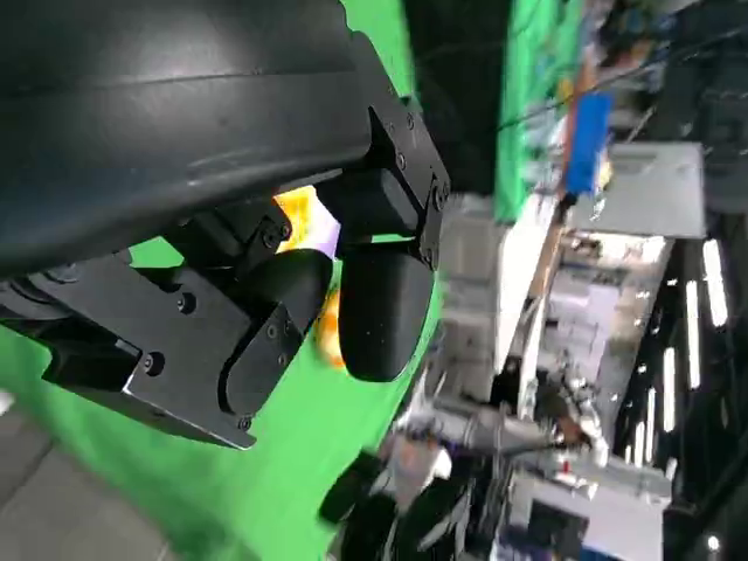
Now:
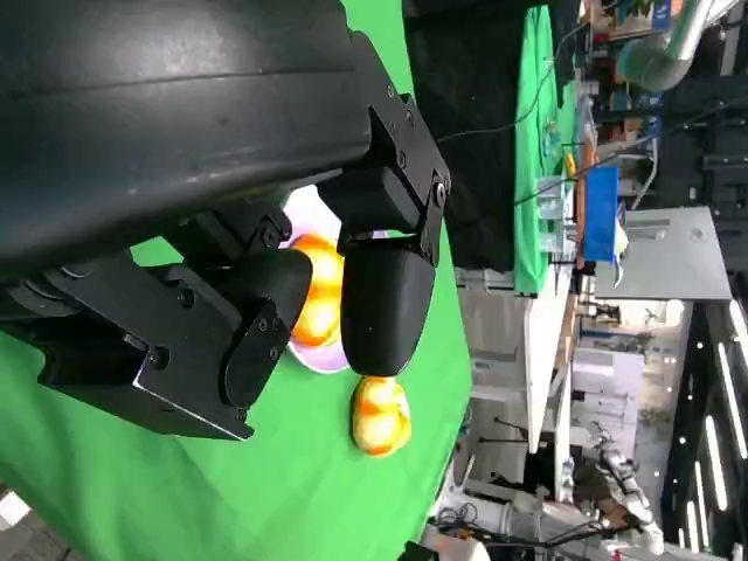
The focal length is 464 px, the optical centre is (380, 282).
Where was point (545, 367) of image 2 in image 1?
[517, 295]
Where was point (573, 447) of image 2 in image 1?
[539, 370]
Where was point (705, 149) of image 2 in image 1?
[707, 81]
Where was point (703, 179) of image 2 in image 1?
[699, 114]
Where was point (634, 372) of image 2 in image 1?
[607, 304]
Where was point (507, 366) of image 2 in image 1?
[481, 292]
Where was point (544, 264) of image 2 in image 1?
[525, 193]
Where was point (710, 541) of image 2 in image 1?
[652, 456]
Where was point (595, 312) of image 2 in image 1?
[577, 245]
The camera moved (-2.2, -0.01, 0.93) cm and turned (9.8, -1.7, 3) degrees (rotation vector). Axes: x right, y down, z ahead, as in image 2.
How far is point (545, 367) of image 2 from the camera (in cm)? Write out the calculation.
In image 1: (517, 295)
Lens distortion: small
Corrected for the turn = (517, 295) rotated by (-9.8, 1.7, -3) degrees = (537, 368)
Parallax in x = 537 - 545 = -8 px, too small to triangulate
Estimated depth ≈ 153.6 cm
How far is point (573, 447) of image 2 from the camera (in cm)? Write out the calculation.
In image 1: (539, 370)
Lens distortion: small
Corrected for the turn = (539, 370) rotated by (-9.8, 1.7, -3) degrees = (569, 448)
Parallax in x = 569 - 573 = -4 px, too small to triangulate
Estimated depth ≈ 273.5 cm
